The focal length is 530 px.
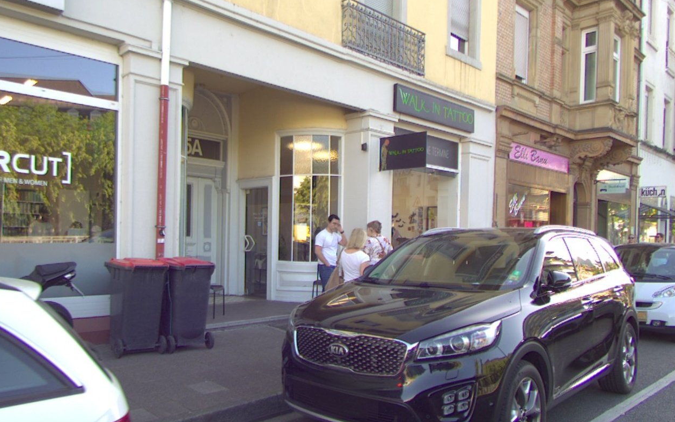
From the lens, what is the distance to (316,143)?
1227cm

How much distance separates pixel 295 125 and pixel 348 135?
1.03m

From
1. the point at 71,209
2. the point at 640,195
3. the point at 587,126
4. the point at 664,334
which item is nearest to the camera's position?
the point at 664,334

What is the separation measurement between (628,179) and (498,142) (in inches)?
390

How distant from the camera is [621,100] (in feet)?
58.8

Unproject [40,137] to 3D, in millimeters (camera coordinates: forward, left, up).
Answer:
(10304, 6088, 1469)

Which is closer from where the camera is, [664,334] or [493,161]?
[664,334]

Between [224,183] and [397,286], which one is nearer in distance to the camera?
[397,286]

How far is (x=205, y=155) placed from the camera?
11847 mm

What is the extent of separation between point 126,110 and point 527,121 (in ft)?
36.6

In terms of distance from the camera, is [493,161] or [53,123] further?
[493,161]

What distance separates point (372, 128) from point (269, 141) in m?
2.00

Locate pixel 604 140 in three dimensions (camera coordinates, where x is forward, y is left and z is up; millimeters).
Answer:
(16585, -7529, 1897)

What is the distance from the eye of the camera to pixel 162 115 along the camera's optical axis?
6.70 metres

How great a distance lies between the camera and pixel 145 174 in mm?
6620

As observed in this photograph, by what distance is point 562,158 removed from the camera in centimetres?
1654

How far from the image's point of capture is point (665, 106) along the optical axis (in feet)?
81.1

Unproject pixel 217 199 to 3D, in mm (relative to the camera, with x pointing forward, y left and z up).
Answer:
(11170, 2584, 237)

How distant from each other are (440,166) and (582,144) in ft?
22.5

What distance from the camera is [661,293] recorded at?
9.13 metres

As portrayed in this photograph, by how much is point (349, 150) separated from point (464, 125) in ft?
11.6

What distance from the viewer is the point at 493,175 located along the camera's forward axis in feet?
44.4

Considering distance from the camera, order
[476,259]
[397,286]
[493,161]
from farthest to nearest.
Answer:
1. [493,161]
2. [476,259]
3. [397,286]
